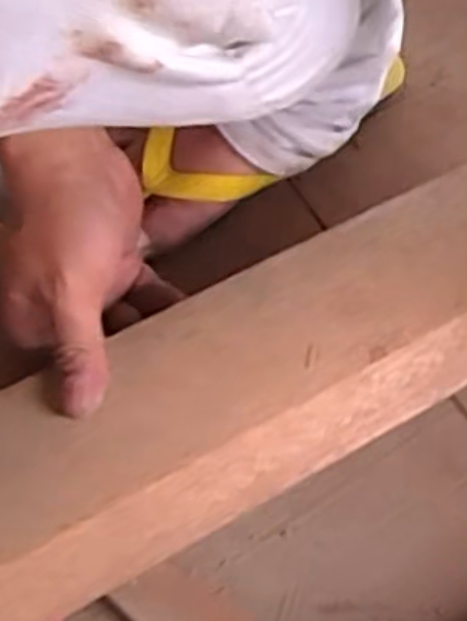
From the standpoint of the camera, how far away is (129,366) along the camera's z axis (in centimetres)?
41.2

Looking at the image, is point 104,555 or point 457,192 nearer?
point 104,555

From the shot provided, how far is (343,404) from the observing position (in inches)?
16.65

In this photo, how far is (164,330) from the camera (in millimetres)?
422

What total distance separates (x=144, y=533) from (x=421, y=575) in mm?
135

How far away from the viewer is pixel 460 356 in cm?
43.6

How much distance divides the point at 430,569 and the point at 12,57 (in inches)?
13.31

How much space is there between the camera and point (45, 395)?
1.331 feet

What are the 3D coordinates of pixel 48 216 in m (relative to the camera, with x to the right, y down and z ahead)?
(-0.083, -0.042, 0.393)

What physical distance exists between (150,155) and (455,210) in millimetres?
172

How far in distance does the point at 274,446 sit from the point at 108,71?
237 millimetres

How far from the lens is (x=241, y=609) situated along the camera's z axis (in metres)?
0.43

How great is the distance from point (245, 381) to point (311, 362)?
0.105ft

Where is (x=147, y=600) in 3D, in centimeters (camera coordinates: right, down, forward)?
(-4.0, 13.3, 43.6)

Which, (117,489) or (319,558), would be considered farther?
(319,558)

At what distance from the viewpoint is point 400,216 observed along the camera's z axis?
1.496 feet

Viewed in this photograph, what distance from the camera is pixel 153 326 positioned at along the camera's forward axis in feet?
1.38

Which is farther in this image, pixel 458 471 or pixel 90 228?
pixel 458 471

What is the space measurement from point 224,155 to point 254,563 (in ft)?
0.70

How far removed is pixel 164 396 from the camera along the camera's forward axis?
0.41m

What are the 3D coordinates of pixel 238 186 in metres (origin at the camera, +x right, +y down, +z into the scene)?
(0.003, -0.071, 0.501)
